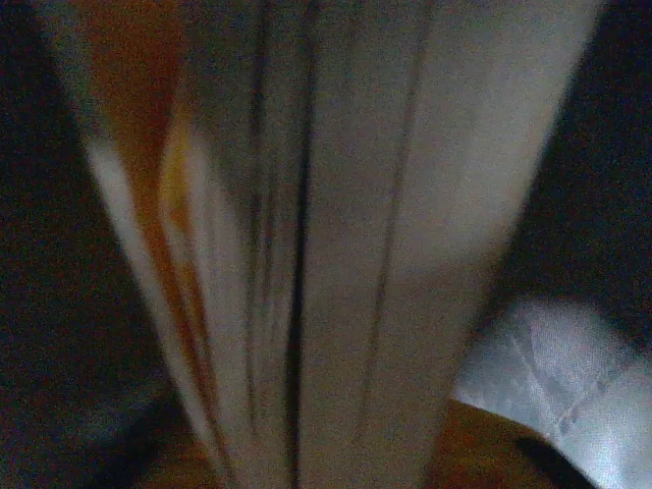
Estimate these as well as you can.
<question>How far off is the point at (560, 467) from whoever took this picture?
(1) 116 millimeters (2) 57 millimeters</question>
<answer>(2)</answer>
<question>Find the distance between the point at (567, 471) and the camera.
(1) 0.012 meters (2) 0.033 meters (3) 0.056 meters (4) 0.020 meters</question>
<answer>(3)</answer>
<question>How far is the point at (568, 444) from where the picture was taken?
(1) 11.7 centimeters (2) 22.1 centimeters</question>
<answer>(1)</answer>
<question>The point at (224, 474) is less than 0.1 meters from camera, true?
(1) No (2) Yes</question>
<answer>(2)</answer>
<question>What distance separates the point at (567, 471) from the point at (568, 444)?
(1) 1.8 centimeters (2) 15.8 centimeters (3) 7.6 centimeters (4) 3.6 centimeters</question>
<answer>(3)</answer>
